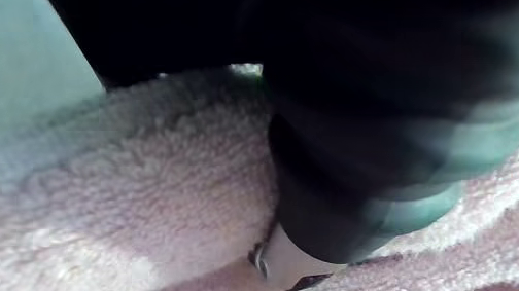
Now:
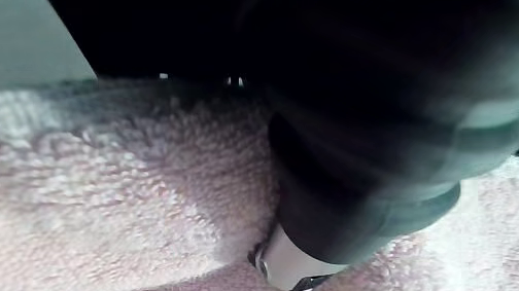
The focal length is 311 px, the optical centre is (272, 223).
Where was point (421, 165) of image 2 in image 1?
on the gripper
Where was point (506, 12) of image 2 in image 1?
on the gripper
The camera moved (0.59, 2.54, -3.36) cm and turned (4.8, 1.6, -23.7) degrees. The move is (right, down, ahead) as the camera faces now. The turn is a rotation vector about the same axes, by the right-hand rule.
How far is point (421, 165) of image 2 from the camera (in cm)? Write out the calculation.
Match in image 1: it moves with the camera, so can't triangulate
Estimated depth ≈ 7.0 cm
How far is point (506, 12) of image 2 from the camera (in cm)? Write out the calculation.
Match in image 1: it moves with the camera, so can't triangulate
Estimated depth ≈ 4.0 cm
